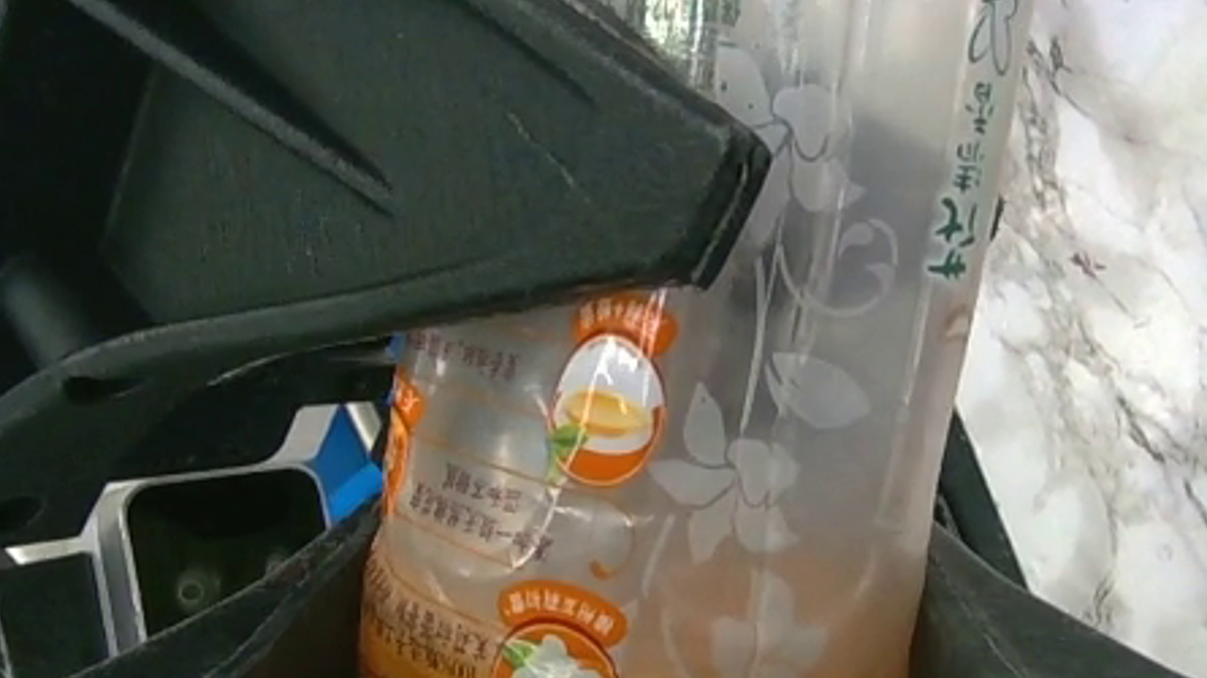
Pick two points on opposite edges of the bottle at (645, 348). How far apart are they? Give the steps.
Actual span: about 4.8 cm
Edge pixels: (454, 328), (956, 383)
Span in pixels = sqrt((956 - 454)^2 + (383 - 328)^2) = 505 px
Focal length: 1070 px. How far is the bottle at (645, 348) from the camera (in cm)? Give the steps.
Distance = focal length * actual span / span in pixels = 1070 * 4.8 / 505 = 10.2 cm
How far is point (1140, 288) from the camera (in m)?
0.416
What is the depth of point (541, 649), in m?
0.097
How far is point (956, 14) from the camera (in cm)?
9.4
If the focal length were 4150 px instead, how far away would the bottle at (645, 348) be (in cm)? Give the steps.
Distance = focal length * actual span / span in pixels = 4150 * 4.8 / 505 = 39.4 cm
